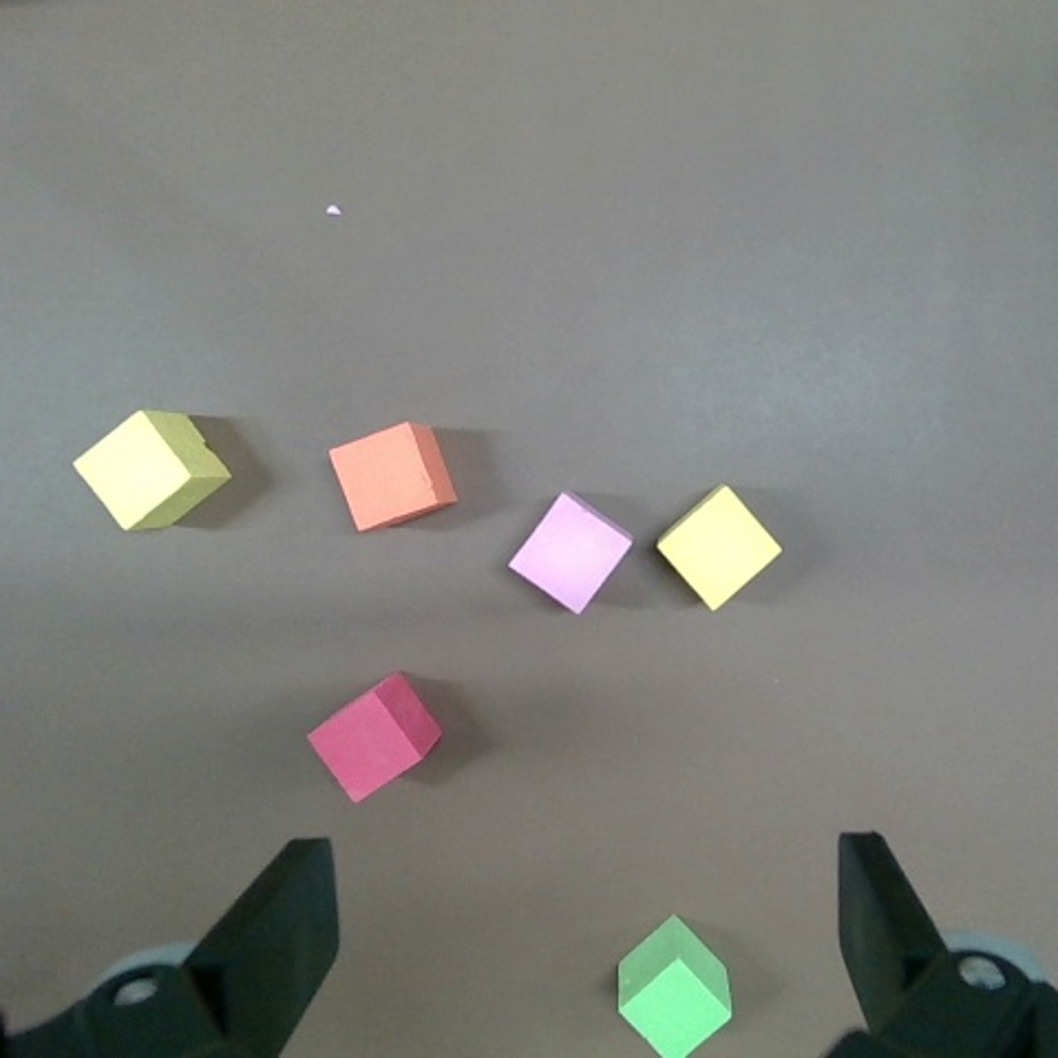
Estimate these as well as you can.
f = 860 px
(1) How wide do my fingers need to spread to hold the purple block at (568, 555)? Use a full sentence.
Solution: The real width of the purple block at (568, 555) is roughly 6 centimeters.
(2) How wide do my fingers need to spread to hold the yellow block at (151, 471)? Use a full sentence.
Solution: The real width of the yellow block at (151, 471) is roughly 8 centimeters.
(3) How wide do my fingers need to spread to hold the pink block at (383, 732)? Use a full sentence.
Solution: The real width of the pink block at (383, 732) is roughly 8 centimeters.
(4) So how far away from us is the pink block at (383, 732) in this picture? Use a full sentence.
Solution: The distance between the camera and the pink block at (383, 732) comes out to 59 centimeters.
